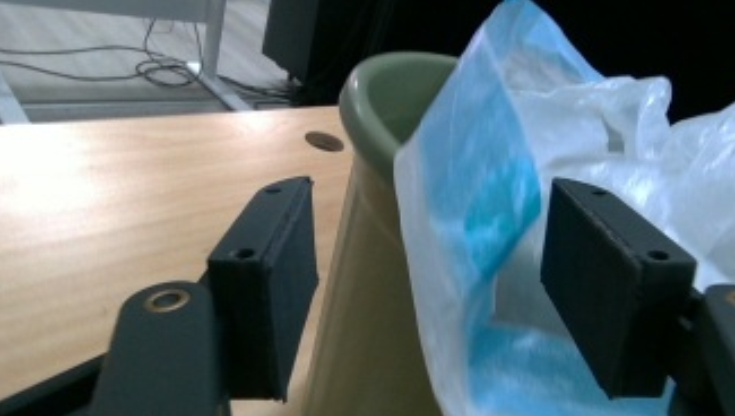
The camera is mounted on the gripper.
Please identify which of the point at column 14, row 324 and the point at column 607, row 376 is nearest the camera. Reply in plain English.

I'd say the point at column 607, row 376.

I want to know how far the point at column 686, row 290 is from the camera. Round it. Reply in plain English.

Depth: 7 cm.

I'd like to know which is nearer the camera: the point at column 417, row 387 or the point at column 68, row 32. Reply in plain English.

Going with the point at column 417, row 387.

How much is the distance from the point at column 607, row 376 to the point at column 68, row 32? Round it. Reply in plain English.

Roughly 256 cm in a straight line.

Which has the lower depth value, the point at column 571, row 367 or the point at column 313, row 148? Reply in plain English.

The point at column 571, row 367, I think.

